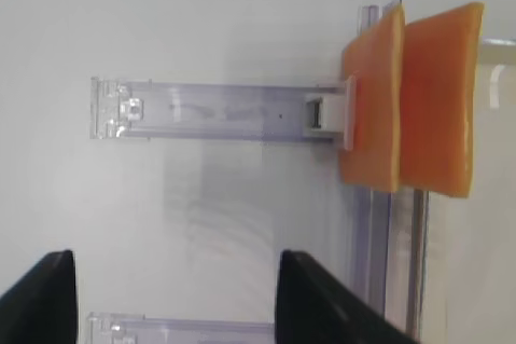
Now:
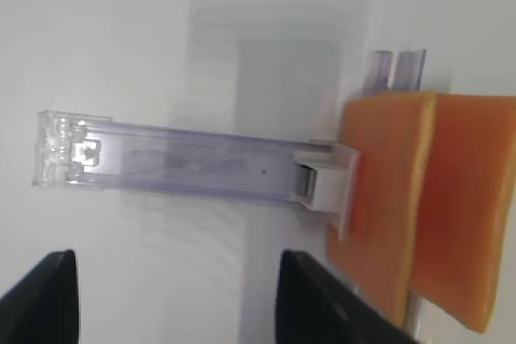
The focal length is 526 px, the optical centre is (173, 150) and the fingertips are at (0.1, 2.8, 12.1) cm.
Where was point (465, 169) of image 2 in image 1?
[437, 73]
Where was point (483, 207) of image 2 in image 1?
[452, 98]
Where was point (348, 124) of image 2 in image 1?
[346, 64]
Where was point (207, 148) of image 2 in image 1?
[232, 99]
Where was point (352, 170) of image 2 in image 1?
[349, 91]
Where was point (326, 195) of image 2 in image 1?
[332, 118]
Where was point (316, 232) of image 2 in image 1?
[330, 162]
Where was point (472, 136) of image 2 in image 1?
[438, 45]
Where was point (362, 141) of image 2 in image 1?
[355, 68]
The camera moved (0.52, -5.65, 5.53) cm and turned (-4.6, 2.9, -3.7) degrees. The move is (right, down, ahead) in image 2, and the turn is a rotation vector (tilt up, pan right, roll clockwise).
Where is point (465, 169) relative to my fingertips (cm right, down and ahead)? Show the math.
Same point in image 1: (437, 73)
Lens distortion: small
With the camera's turn undone = (437, 73) rotated by (4.6, -2.9, 3.7) degrees = (413, 48)
Parallax in y = 48 − 169 = -121 px
Pixels from centre = 48 − 150 = -102 px
Depth = (focal length × move down − pixels from centre × move ahead) / parallax = (526 × (-5.65) − (-102) × 5.53) / (-121) = (-2971.9 − (-564.06)) / (-121) = -2407.84 / (-121) = 19.9 cm
Right of the camera = (x − centre x) × depth / focal length = (465 − 173) × 19.9 / 526 = 11.0 cm
Down from the camera = (y − centre y) × depth / focal length = (169 − 150) × 19.9 / 526 = 0.7 cm
From the fingertips = (right, down, depth) − fingertips = (11.0, 0.7, 19.9) − (0.1, 2.8, 12.1) = (10.9, -2.1, 7.8) cm
Between the fingers? no
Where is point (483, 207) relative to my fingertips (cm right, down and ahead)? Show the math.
Same point in image 1: (452, 98)
Lens distortion: small
With the camera's turn undone = (452, 98) rotated by (4.6, -2.9, 3.7) degrees = (425, 74)
Parallax in y = 74 − 207 = -133 px
Pixels from centre = 74 − 150 = -76 px
Depth = (focal length × move down − pixels from centre × move ahead) / parallax = (526 × (-5.65) − (-76) × 5.53) / (-133) = (-2971.9 − (-420.28)) / (-133) = -2551.62 / (-133) = 19.2 cm
Right of the camera = (x − centre x) × depth / focal length = (483 − 173) × 19.2 / 526 = 11.3 cm
Down from the camera = (y − centre y) × depth / focal length = (207 − 150) × 19.2 / 526 = 2.1 cm
From the fingertips = (right, down, depth) − fingertips = (11.3, 2.1, 19.2) − (0.1, 2.8, 12.1) = (11.2, -0.7, 7.1) cm
Between the fingers? no
